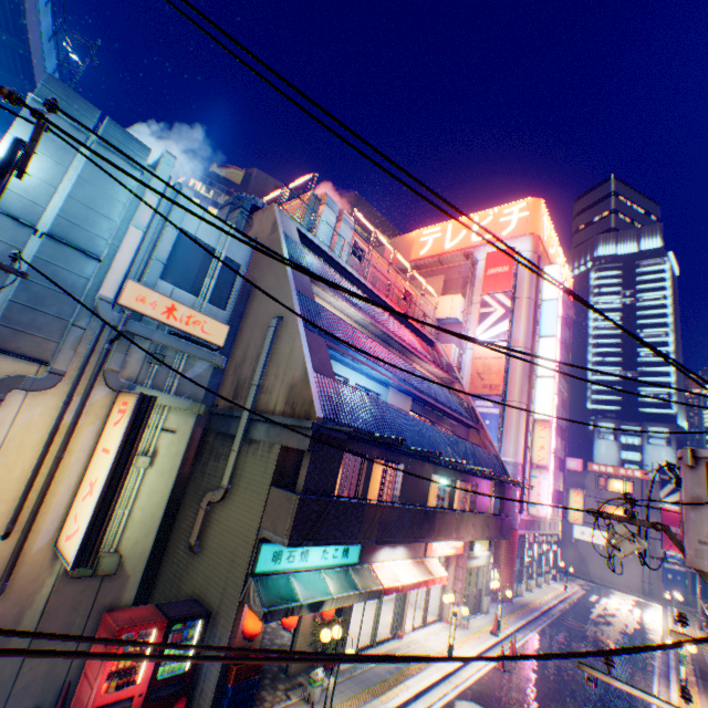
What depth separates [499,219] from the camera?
1335 inches

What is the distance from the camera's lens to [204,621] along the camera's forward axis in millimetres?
9047

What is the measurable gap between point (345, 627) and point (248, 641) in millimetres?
3893

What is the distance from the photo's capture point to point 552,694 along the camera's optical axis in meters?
13.6

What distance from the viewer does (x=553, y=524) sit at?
3366cm

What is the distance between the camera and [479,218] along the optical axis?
3556 centimetres

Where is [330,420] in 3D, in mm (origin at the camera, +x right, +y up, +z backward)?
(-677, -1905, -10078)

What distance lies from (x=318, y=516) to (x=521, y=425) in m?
22.1

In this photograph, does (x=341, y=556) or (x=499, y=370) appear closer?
(x=341, y=556)

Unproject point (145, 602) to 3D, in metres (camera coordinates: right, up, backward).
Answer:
(-6.58, -7.83, -11.16)

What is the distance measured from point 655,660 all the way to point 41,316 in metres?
31.4

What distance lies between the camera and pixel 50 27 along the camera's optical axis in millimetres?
20938

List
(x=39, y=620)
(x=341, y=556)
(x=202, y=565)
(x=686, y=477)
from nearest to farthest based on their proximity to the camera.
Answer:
(x=686, y=477)
(x=39, y=620)
(x=202, y=565)
(x=341, y=556)

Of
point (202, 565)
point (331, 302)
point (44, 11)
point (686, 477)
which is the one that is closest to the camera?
point (686, 477)

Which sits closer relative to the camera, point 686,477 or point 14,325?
point 686,477

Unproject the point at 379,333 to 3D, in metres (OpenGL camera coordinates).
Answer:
(1.47, 1.15, -19.97)

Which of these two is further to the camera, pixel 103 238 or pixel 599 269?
pixel 599 269

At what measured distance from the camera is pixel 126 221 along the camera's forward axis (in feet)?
28.4

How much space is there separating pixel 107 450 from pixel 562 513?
40514mm

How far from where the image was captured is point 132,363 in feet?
28.9

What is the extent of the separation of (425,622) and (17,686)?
15054mm

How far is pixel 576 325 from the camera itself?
3014 inches

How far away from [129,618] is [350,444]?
7.25 meters
